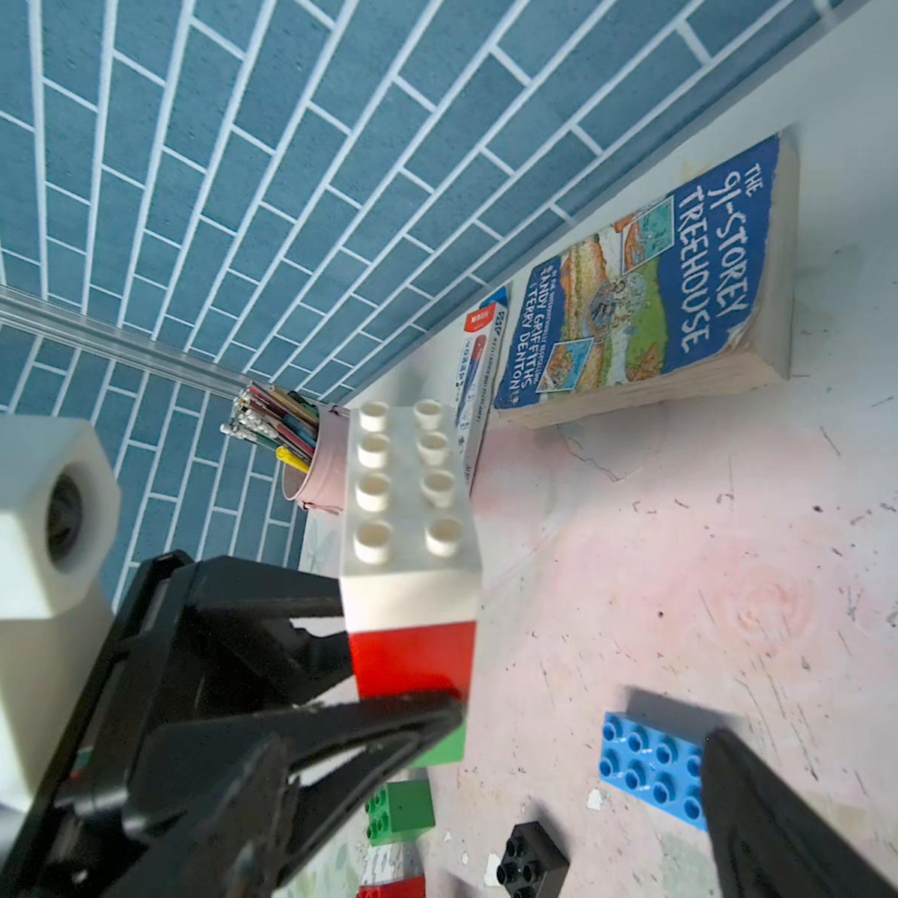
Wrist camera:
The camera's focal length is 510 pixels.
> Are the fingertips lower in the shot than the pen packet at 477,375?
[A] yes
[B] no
A
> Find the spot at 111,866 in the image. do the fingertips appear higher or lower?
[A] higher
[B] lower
A
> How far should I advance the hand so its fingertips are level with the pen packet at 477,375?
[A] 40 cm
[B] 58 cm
A
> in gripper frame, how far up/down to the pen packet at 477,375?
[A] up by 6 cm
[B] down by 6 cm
B
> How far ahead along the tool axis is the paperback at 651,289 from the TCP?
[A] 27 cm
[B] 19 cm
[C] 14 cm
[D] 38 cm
A
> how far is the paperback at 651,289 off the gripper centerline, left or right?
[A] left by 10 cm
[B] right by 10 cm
B
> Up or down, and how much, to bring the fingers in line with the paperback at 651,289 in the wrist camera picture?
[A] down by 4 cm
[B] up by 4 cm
B
